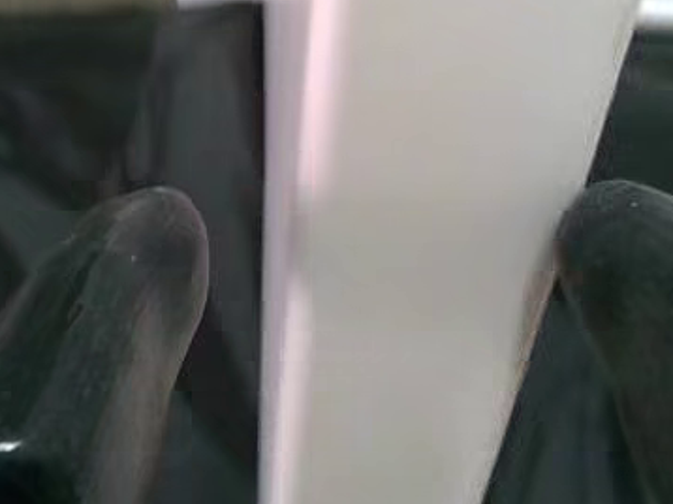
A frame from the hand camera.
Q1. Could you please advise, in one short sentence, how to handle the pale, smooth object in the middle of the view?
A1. Hold it gently but firmly from both sides so that it doesn't slip or get scratched.

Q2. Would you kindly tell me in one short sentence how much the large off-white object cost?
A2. I'm sorry, but I can't tell its price from the photo.

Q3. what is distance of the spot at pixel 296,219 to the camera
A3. 10.4 cm

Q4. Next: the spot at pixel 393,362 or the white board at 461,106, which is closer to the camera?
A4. the white board at 461,106

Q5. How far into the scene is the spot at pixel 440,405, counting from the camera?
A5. 12.5 cm

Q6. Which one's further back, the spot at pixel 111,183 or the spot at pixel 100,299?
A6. the spot at pixel 111,183

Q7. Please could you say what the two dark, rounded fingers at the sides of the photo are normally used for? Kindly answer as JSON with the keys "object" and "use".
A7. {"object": "gripper fingers", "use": "grasping and holding objects"}

